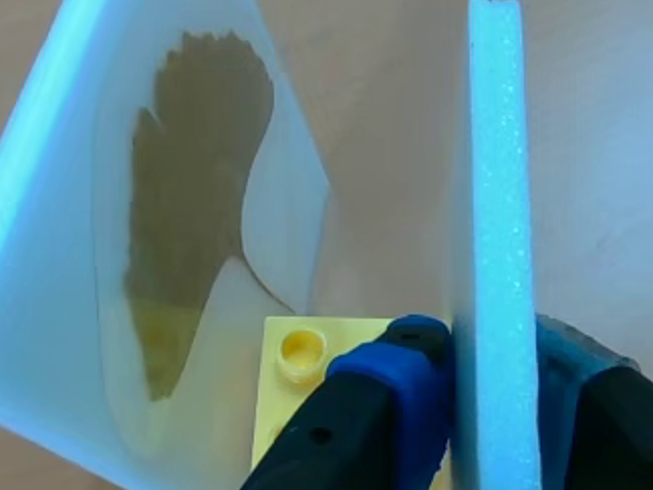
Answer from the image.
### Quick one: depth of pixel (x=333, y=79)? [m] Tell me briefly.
Depth: 0.220 m.

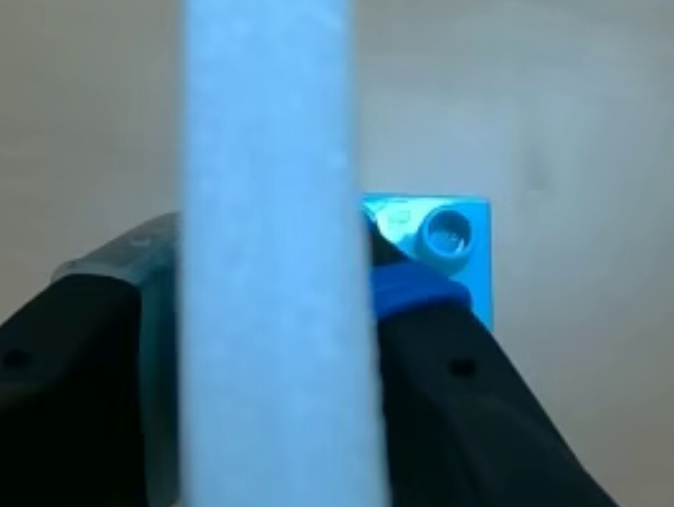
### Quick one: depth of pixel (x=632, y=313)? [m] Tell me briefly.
Depth: 0.219 m.

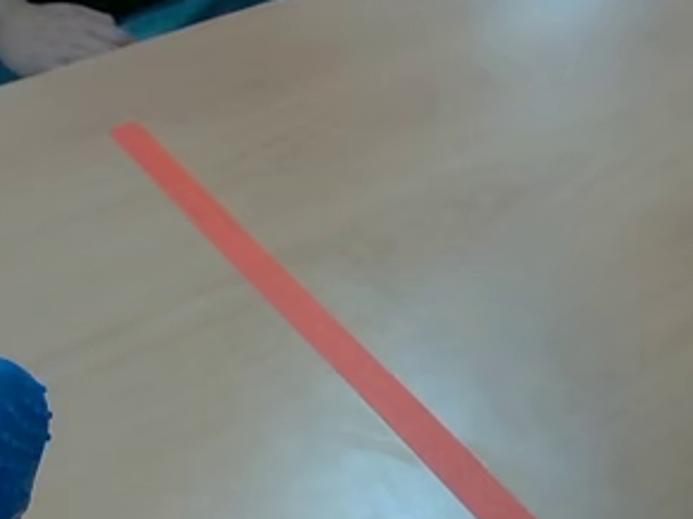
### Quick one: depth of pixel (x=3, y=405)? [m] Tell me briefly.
Depth: 0.099 m.

